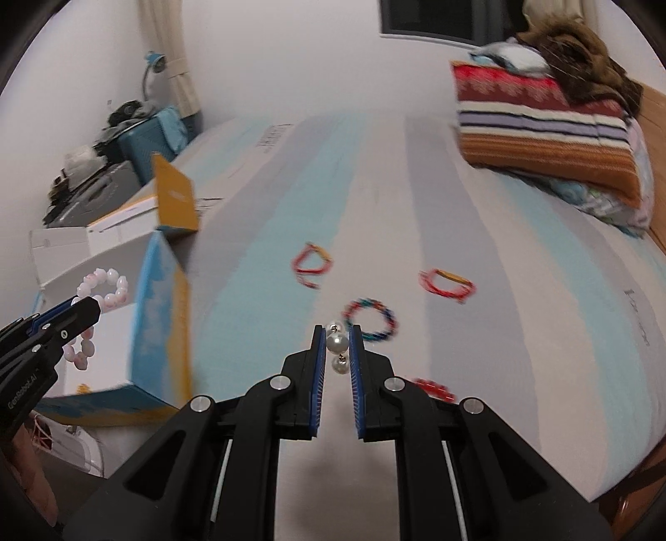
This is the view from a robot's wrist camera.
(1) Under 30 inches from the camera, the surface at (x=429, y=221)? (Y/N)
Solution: Y.
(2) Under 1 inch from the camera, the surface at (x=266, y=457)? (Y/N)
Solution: N.
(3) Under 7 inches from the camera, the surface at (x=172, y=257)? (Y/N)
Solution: N.
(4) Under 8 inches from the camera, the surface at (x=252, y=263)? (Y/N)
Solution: N.
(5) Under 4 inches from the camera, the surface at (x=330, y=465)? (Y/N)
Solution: N.
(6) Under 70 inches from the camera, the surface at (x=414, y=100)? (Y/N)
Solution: Y.
